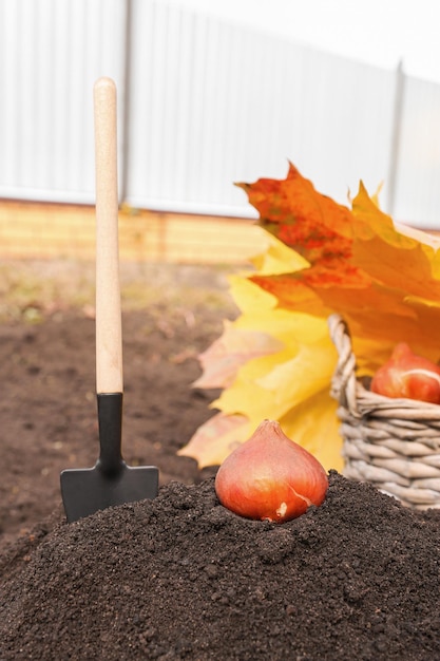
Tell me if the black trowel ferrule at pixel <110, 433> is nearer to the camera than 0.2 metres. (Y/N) N
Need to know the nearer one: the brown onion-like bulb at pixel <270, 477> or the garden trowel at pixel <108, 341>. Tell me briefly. Going with the brown onion-like bulb.
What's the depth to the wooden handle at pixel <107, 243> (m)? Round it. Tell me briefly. Depth: 0.41 metres.
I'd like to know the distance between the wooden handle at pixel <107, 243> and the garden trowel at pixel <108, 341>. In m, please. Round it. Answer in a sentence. I get 0.04 metres.
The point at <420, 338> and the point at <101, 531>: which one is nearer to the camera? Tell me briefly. The point at <101, 531>, it seems.
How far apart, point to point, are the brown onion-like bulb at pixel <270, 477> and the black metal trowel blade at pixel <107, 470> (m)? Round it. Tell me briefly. Close to 0.09 metres.
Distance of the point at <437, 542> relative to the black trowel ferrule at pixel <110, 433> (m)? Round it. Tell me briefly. About 0.14 metres, straight-line.
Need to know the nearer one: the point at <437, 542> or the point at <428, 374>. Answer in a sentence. The point at <437, 542> is closer.
